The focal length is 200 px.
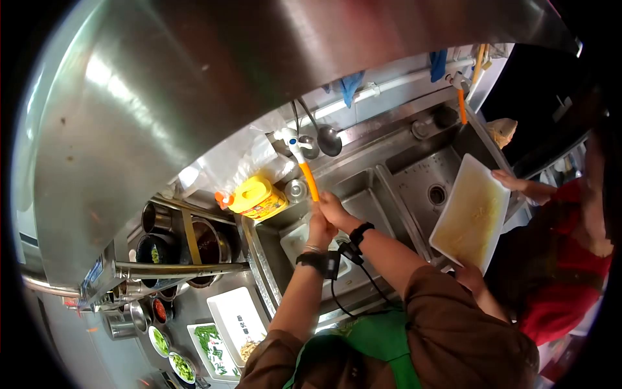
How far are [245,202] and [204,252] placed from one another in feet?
1.425

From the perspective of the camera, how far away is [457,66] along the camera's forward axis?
450 mm

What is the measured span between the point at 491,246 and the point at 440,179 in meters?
0.481

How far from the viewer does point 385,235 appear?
0.434m

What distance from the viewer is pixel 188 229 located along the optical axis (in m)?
0.490

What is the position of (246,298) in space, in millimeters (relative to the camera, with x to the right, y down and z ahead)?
(-264, 398, 663)

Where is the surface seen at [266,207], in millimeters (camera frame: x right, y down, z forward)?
(-159, 41, 642)

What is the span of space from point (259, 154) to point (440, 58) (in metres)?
0.566

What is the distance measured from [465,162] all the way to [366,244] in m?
0.438

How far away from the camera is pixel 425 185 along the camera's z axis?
882mm

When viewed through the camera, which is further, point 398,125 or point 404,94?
point 398,125

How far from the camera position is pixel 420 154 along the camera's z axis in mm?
987

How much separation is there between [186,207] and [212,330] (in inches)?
25.57

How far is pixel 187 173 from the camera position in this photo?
1.299 feet

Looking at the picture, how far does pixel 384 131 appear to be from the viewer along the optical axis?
0.686m

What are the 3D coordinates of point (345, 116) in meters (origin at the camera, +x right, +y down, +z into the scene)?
(0.094, -0.247, 0.592)

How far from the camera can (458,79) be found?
410 mm

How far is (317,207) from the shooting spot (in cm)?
55.1

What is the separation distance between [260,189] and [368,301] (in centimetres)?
53.5
